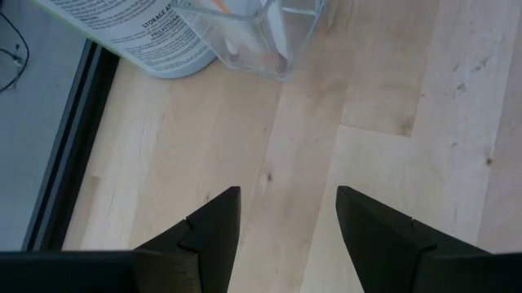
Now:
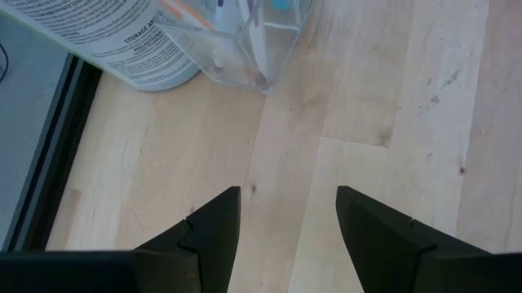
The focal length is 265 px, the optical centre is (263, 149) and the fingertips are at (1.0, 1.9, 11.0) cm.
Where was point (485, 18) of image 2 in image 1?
out of view
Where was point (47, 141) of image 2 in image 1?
[66, 132]
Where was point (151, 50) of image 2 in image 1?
[168, 35]
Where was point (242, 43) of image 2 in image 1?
[260, 28]
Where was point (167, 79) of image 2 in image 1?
[184, 66]
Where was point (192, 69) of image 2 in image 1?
[208, 56]
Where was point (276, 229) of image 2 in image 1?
[291, 219]
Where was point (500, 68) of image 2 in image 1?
out of view
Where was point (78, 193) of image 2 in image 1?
[97, 179]
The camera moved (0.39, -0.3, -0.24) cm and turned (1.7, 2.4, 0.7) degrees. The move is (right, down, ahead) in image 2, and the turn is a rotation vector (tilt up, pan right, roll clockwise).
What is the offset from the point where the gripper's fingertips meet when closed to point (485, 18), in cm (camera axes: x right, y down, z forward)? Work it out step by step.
Match in image 1: out of view, so can't triangulate
Estimated depth ≈ 17.9 cm
Right of the camera ≈ 15.2 cm
Down from the camera ≈ -8.9 cm
Offset = (right, down, depth) − fingertips = (15.2, -8.9, 17.9) − (1.0, 1.9, 11.0) = (14.2, -10.8, 6.9) cm
Between the fingers? no
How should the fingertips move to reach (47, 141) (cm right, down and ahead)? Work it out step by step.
Match in image 1: (66, 132)
Lens distortion: small
Corrected for the turn = (66, 132) rotated by (-1.7, -2.4, -0.7) degrees = (48, 142)
Shift in x = 48 − 47 = 1 px, too small to triangulate
Estimated depth ≈ 22.3 cm
Right of the camera ≈ -18.4 cm
Down from the camera ≈ -0.7 cm
Offset = (right, down, depth) − fingertips = (-18.4, -0.7, 22.3) − (1.0, 1.9, 11.0) = (-19.4, -2.6, 11.3) cm
Between the fingers? no
